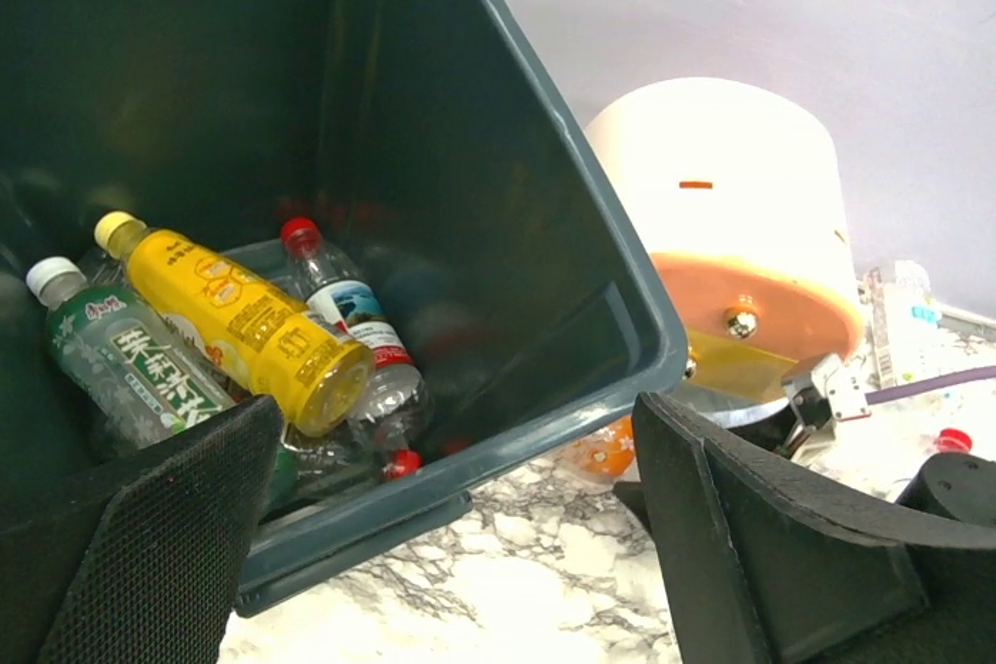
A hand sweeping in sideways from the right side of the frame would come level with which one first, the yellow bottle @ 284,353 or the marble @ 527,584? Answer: the marble
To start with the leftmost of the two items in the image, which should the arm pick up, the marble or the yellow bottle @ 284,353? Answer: the yellow bottle
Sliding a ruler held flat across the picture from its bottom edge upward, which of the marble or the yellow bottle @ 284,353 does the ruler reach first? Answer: the marble
